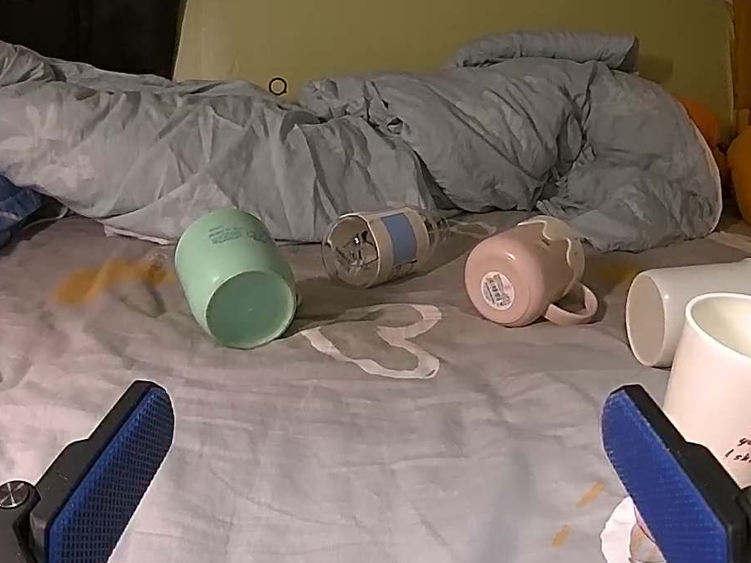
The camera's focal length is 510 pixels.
Hey, how wide's the pink mug @ x=521, y=274?
A) 0.143m
B) 0.080m
C) 0.025m
D) 0.044m
Answer:
B) 0.080m
Find the distance between the green mug @ x=236, y=281 and the grey printed sheet @ x=361, y=554.
A) 1.292m
B) 0.221m
C) 0.717m
D) 0.398m
Answer:
B) 0.221m
Depth of the pink mug @ x=521, y=274 from the viewer?
A) 0.186m
B) 0.404m
Answer:
B) 0.404m
I need to know which of the green mug @ x=236, y=281 and the grey printed sheet @ x=361, y=554 is farther from the camera.
A) the green mug
B) the grey printed sheet
Answer:
A) the green mug
